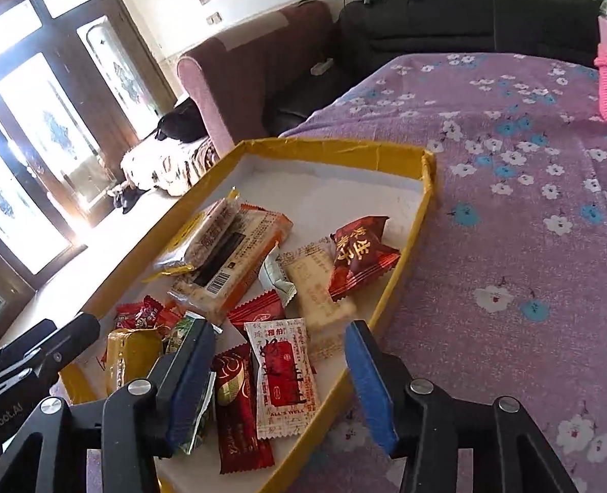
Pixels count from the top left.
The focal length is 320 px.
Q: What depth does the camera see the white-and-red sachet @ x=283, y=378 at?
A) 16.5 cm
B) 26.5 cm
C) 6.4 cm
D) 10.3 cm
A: A
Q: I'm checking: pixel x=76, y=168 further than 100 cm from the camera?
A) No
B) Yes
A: B
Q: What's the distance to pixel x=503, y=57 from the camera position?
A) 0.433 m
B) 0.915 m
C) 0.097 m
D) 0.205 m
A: A
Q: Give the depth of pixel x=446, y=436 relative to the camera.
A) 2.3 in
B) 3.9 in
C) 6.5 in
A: A
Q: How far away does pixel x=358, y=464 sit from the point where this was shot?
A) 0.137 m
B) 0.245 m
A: A
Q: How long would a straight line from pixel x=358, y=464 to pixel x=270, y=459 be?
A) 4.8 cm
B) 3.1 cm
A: A
